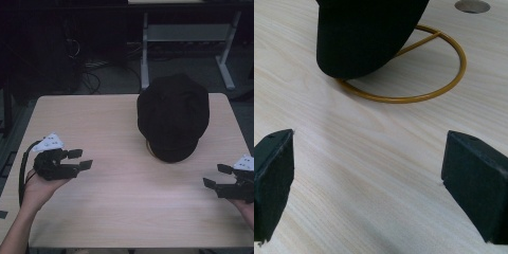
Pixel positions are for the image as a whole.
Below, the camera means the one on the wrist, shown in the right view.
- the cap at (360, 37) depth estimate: 17.3 cm.
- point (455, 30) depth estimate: 31.9 cm.
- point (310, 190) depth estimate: 16.8 cm.
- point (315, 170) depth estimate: 17.9 cm.
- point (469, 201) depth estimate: 8.9 cm.
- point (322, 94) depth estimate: 23.5 cm.
